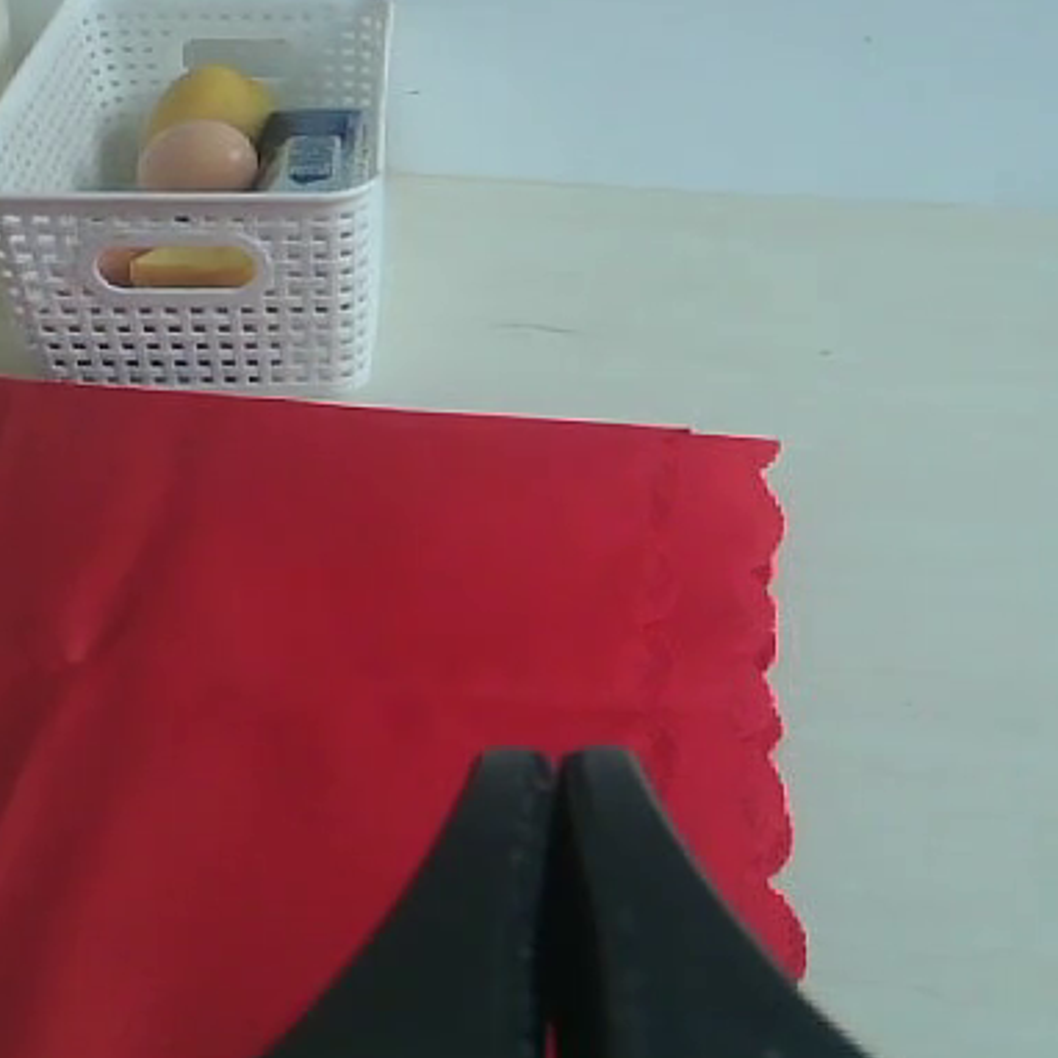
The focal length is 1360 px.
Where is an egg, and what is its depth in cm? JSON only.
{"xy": [192, 156], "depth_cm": 57.9}
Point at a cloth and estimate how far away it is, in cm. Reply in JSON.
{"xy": [222, 635], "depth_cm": 41.7}
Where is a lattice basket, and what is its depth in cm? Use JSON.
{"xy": [62, 128], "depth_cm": 59.0}
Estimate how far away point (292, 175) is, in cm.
56.9
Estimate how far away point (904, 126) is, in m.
0.650
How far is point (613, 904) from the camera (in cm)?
8.9
